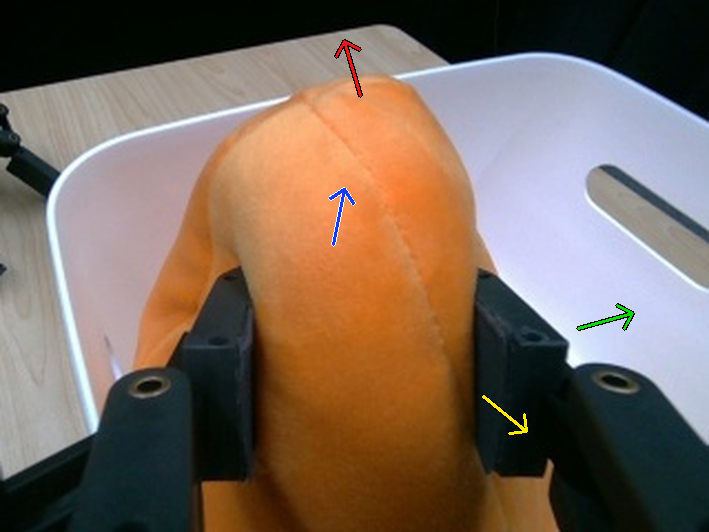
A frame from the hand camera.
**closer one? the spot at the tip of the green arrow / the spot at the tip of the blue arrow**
the spot at the tip of the blue arrow

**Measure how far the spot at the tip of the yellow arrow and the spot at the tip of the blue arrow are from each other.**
~45 mm

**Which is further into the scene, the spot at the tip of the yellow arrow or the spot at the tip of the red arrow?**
the spot at the tip of the red arrow

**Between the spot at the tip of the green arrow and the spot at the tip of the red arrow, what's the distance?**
~440 mm

